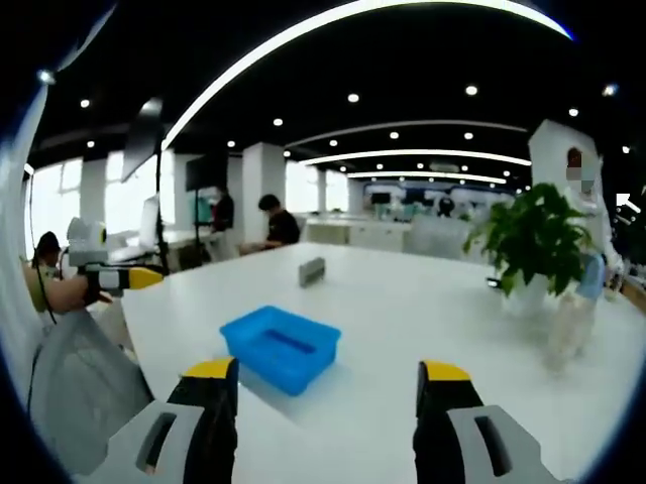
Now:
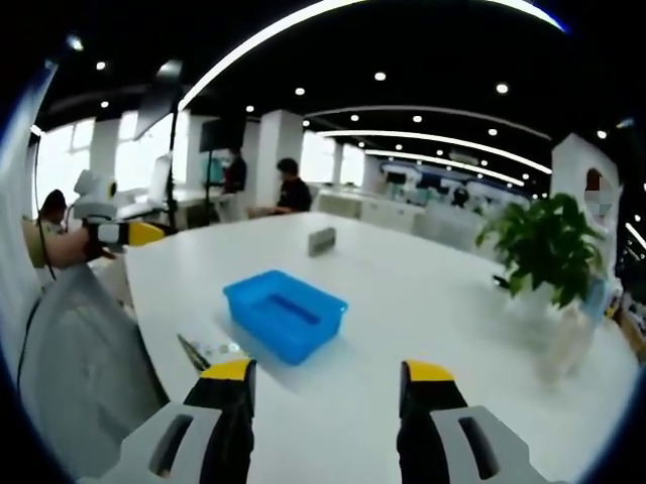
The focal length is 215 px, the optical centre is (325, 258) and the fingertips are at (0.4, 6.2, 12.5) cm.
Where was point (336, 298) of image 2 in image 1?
[330, 327]
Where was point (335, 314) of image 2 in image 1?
[330, 342]
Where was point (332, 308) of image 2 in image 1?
[327, 336]
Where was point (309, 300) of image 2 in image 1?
[304, 332]
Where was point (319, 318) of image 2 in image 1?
[315, 347]
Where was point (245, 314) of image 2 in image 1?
[243, 350]
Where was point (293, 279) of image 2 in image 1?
[287, 313]
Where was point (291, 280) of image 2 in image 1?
[285, 314]
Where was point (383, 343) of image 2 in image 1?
[380, 363]
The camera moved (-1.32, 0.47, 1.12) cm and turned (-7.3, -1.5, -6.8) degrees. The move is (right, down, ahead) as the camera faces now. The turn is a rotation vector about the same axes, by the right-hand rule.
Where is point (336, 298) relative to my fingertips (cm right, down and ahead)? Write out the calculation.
Match in image 1: (330, 327)
Lens distortion: small
Corrected for the turn = (330, 327) rotated by (7.3, 1.5, 6.8) degrees = (329, 298)
Parallax in x = 329 - 336 = -7 px, too small to triangulate
Estimated depth: about 32.5 cm
Right of the camera: about 1.6 cm
Down from the camera: about 6.2 cm
From the fingertips = (right, down, depth) - fingertips = (1.6, 6.2, 32.5) - (0.4, 6.2, 12.5) = (1.2, 0.0, 20.0) cm
Would closing now pinch that exact spot? no
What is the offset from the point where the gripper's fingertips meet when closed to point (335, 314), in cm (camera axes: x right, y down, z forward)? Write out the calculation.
Match in image 1: (330, 342)
Lens distortion: small
Corrected for the turn = (330, 342) rotated by (7.3, 1.5, 6.8) degrees = (327, 312)
Parallax in x = 327 - 335 = -8 px, too small to triangulate
Estimated depth: about 28.8 cm
Right of the camera = (x - centre x) * depth / focal length = (335 - 325) * 28.8 / 215 = 1.3 cm
Down from the camera = (y - centre y) * depth / focal length = (314 - 258) * 28.8 / 215 = 7.5 cm
From the fingertips = (right, down, depth) - fingertips = (1.3, 7.5, 28.8) - (0.4, 6.2, 12.5) = (0.9, 1.3, 16.3) cm
Would closing now pinch that exact spot? no
